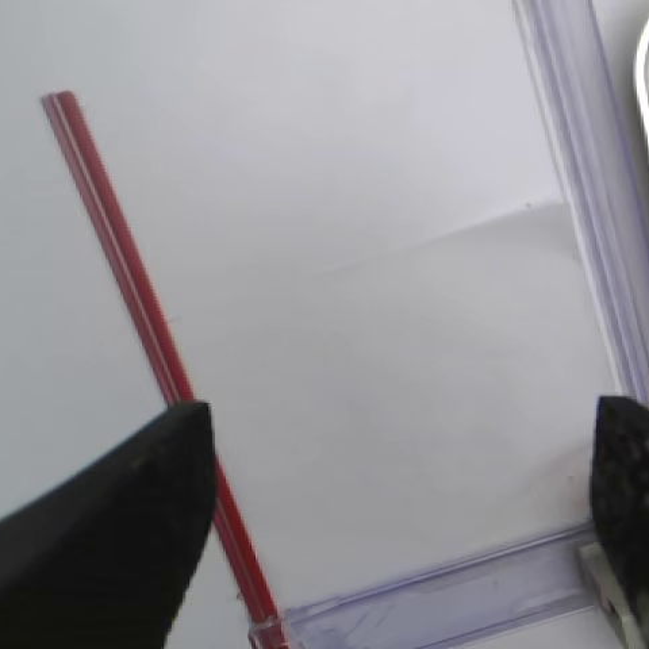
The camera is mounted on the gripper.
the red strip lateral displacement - 0.11 m to the left
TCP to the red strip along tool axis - 0.13 m
